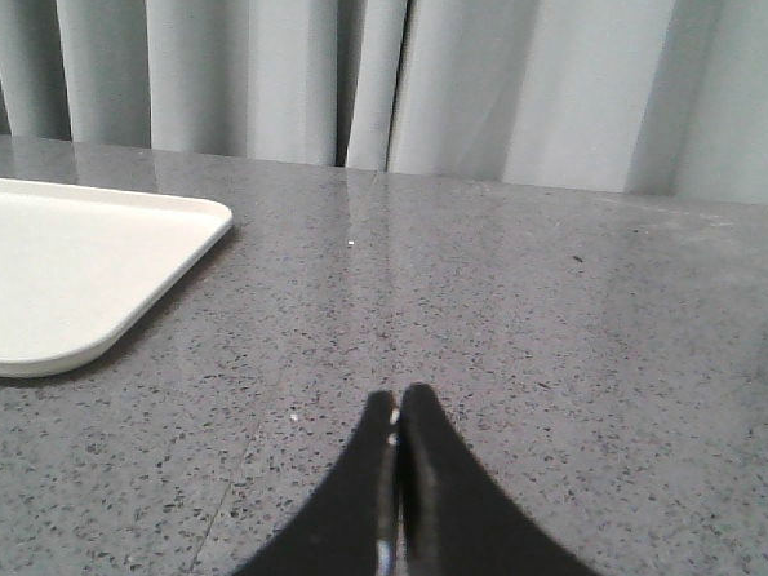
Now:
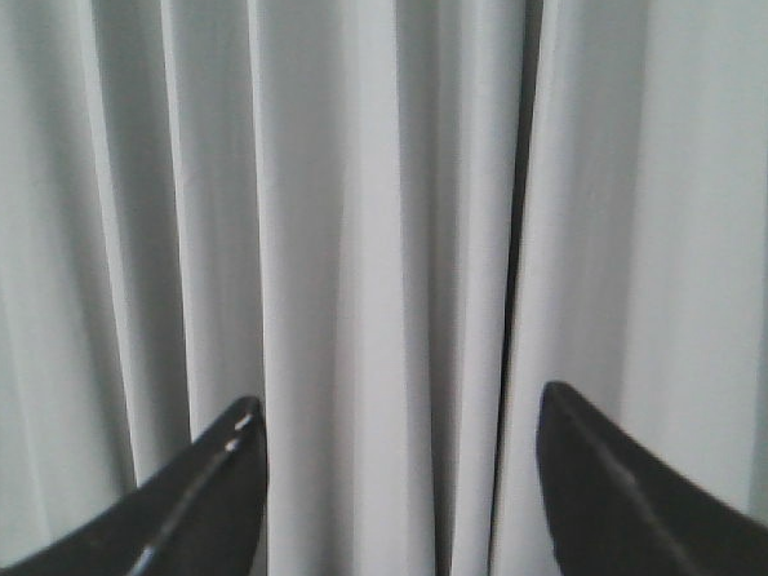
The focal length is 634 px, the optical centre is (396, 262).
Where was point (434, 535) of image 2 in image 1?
[334, 82]
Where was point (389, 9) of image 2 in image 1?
out of view
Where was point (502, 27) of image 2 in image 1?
out of view
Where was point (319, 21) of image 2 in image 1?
out of view
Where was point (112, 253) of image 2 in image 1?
out of view
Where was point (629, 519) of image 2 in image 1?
on the gripper
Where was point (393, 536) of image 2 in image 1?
[288, 77]
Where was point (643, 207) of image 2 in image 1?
out of view
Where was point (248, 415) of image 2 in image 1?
on the gripper
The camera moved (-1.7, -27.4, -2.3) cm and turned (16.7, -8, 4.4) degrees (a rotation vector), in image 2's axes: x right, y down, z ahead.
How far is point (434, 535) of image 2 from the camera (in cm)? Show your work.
In image 1: (334, 82)
Lens distortion: small
Without the rotation = (334, 82) rotated by (-16.7, 8, -4.4) degrees = (418, 274)
Parallax in y = 274 - 535 = -261 px
Pixels from centre = 274 - 262 = 12 px
Depth = (focal length * move down - pixels from centre * move ahead) / parallax = (634 * (-27.4) - 12 * (-2.3)) / (-261) = (-17371.6 - (-27.6)) / (-261) = -17344 / (-261) = 66.5 cm
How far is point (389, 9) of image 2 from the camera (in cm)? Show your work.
In image 1: out of view, so can't triangulate
Depth ≈ 59.2 cm
